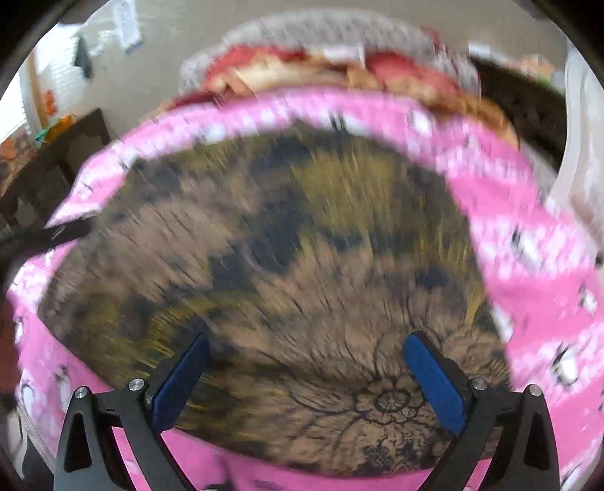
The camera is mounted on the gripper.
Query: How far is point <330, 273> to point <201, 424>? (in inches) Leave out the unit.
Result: 4.6
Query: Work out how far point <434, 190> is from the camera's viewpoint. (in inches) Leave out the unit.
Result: 6.9
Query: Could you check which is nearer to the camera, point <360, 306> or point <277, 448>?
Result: point <277, 448>
